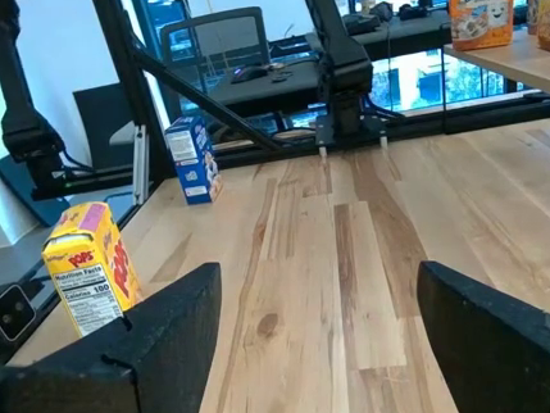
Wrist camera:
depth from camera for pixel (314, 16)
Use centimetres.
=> 69.7
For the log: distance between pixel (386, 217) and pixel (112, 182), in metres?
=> 0.568
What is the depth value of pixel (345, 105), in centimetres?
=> 71.5
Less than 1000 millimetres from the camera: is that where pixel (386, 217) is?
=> yes
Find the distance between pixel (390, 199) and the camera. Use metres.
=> 0.537
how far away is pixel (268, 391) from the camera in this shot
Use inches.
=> 11.9
